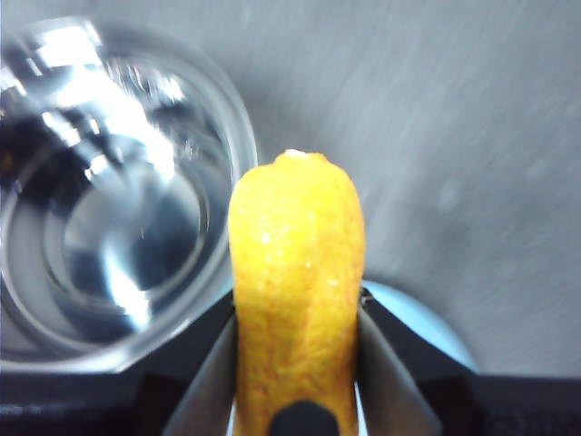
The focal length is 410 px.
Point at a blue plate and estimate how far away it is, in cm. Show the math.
Pixel: (427, 328)
Opposite edges: (373, 281), (475, 362)
Span in pixels = √((475 - 373)² + (362 - 281)²) = 130 px
Real span ≈ 10.3 cm
Depth = focal length × real span / span in pixels = 410 × 10.3 / 130 = 32.5 cm
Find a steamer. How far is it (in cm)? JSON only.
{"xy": [101, 209], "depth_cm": 34.2}
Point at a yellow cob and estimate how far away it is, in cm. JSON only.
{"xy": [295, 291], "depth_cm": 9.6}
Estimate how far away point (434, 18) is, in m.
0.433
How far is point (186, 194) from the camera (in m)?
0.336
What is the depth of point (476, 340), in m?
0.333
